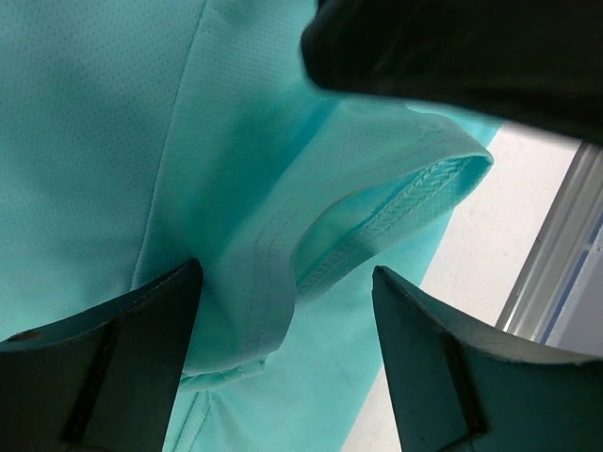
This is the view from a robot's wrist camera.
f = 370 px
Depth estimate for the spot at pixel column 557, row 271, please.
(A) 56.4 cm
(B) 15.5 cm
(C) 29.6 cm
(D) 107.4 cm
C

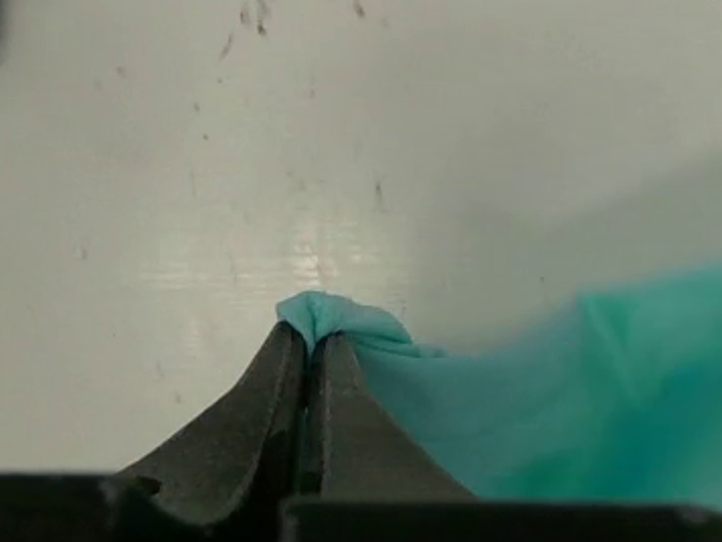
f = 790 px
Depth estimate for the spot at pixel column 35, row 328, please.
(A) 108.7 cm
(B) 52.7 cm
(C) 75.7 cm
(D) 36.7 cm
D

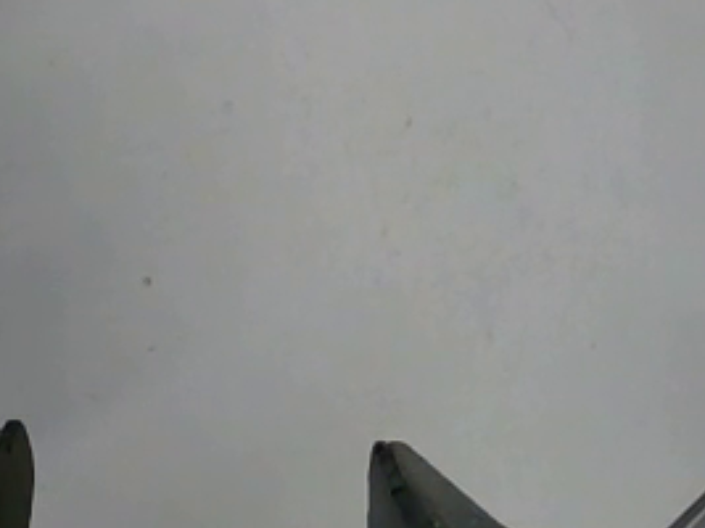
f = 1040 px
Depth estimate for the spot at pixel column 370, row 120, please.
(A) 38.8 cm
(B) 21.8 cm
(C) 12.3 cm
A

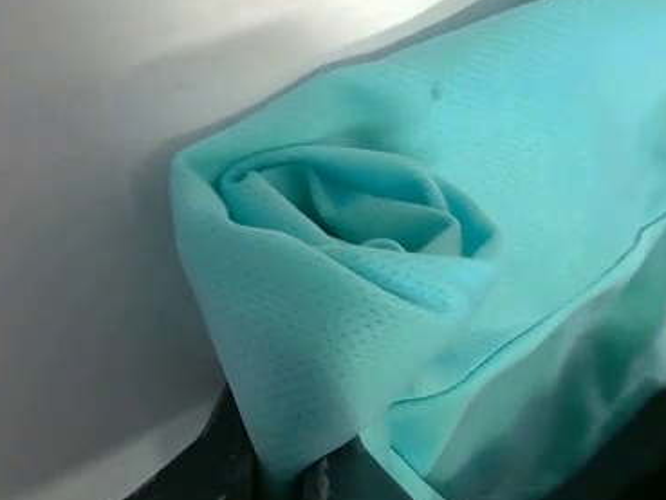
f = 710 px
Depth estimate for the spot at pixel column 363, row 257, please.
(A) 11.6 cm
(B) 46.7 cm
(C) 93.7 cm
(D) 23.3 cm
A

